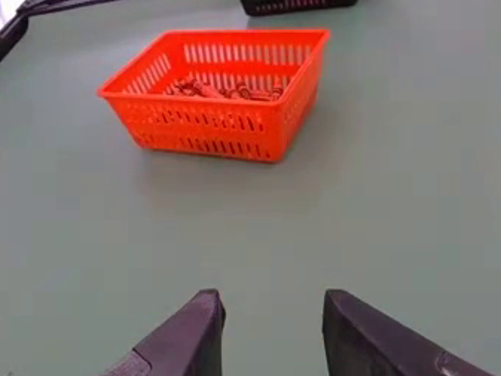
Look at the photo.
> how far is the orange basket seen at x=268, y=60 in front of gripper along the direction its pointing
Approx. 328 mm.
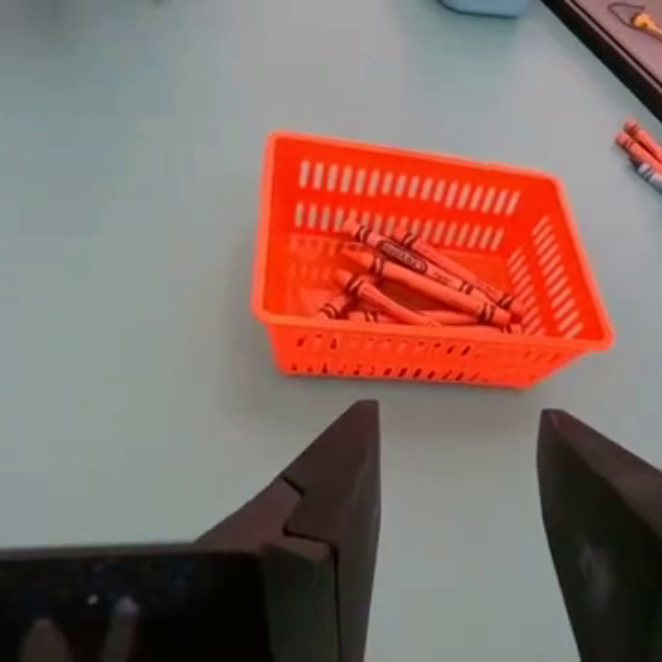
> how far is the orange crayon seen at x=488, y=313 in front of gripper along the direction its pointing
Approx. 186 mm.
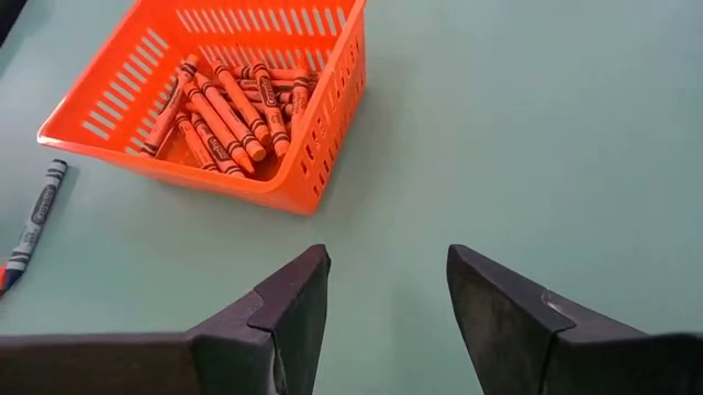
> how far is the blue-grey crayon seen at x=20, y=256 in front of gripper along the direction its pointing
Approx. 99 mm.
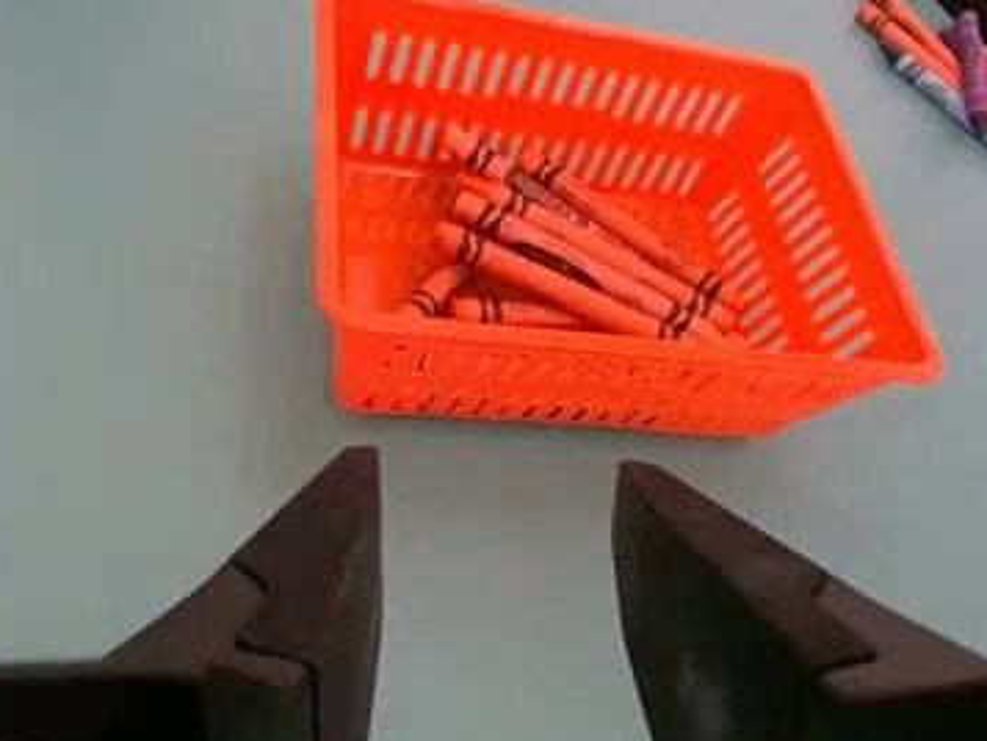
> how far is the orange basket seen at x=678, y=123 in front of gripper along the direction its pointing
Approx. 188 mm.
